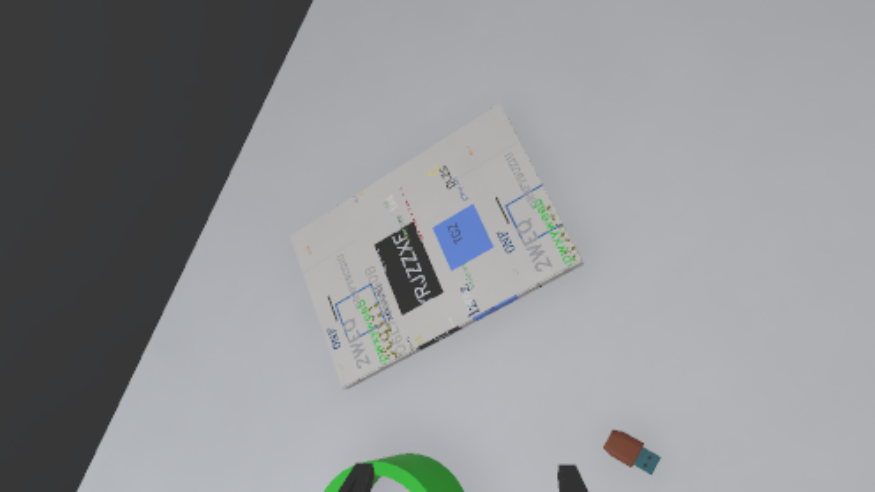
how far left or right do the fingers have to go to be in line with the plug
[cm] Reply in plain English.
Measured sideways from the fingers, the position of the plug is 9 cm right.
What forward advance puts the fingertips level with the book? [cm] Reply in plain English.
Along the tool axis, the book sits beyond the tool tip by 24 cm.
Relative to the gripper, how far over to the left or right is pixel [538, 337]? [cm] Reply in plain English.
The lateral offset of pixel [538, 337] from the gripper fingertips is 4 cm right.
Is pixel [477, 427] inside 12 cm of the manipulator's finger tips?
No
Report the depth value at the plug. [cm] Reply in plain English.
The depth of the plug is 31 cm.
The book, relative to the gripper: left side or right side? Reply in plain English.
To bring the tool in line with the book, nudge it left.
